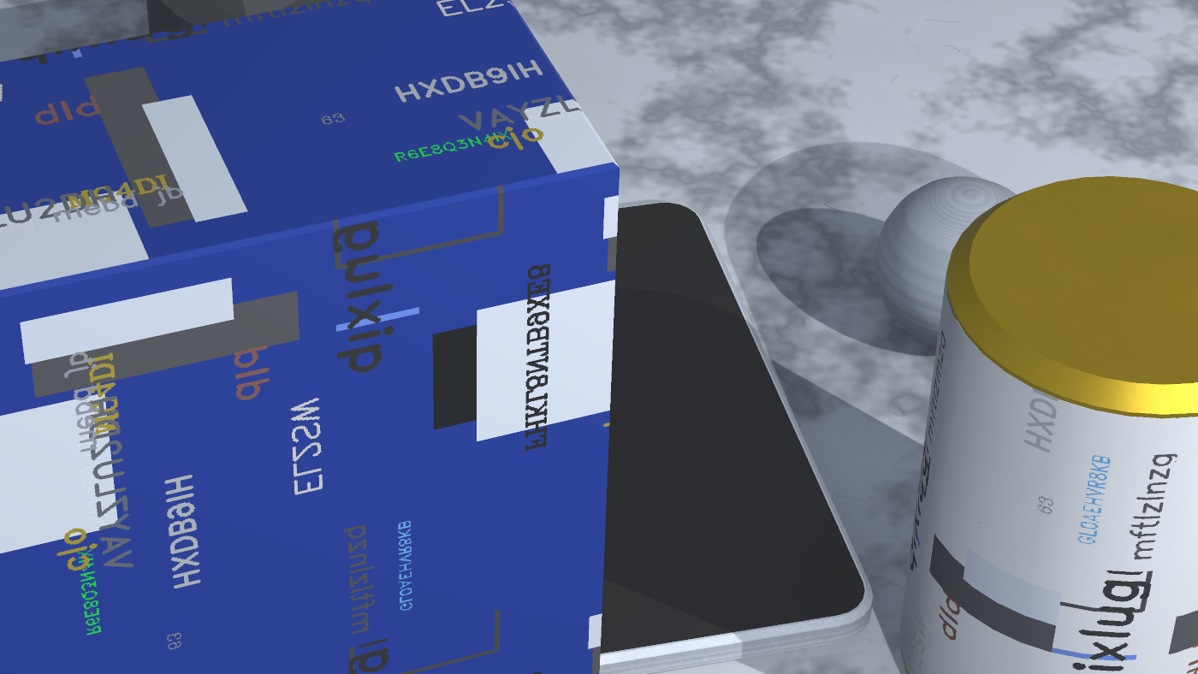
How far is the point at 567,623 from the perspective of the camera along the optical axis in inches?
20.57

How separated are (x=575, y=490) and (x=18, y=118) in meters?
0.111

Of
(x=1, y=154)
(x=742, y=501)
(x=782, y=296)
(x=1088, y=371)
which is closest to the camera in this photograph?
(x=1, y=154)

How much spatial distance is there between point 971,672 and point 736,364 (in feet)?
0.413

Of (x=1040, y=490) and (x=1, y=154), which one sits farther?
(x=1040, y=490)

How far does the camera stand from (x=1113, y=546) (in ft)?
1.942

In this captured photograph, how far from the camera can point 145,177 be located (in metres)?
0.456

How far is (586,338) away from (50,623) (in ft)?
0.317

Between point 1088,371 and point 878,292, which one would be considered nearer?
point 1088,371

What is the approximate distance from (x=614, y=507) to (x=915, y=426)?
8.3cm

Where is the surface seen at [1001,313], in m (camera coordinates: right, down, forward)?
(0.078, -0.005, 0.585)

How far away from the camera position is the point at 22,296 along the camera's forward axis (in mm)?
435

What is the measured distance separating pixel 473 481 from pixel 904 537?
0.733 feet

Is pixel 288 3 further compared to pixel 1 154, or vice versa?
pixel 288 3

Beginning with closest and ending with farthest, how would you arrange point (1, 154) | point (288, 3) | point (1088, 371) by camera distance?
point (1, 154) < point (1088, 371) < point (288, 3)

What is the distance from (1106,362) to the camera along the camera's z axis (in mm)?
575

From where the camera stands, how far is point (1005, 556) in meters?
0.604

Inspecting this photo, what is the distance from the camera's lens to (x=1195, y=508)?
58.7cm

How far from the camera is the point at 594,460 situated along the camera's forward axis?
0.500 m

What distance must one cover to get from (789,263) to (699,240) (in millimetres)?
25

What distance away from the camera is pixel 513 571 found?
0.509 meters

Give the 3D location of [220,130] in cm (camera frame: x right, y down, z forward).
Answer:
(-5.9, -3.2, 46.6)

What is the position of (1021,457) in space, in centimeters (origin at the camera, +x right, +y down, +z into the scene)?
(8.3, 2.3, 58.7)
